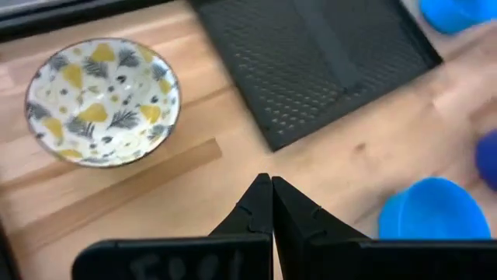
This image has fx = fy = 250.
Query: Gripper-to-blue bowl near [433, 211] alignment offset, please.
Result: You'd go 0.215 m to the right and 0.129 m down.
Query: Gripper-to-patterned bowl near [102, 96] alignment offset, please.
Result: That's 0.160 m to the left and 0.013 m up.
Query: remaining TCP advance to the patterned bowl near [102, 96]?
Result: Looks like 0.156 m.
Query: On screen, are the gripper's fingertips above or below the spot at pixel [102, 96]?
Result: The gripper's fingertips appear below the spot at pixel [102, 96] in the image.
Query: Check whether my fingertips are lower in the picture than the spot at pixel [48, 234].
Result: No.
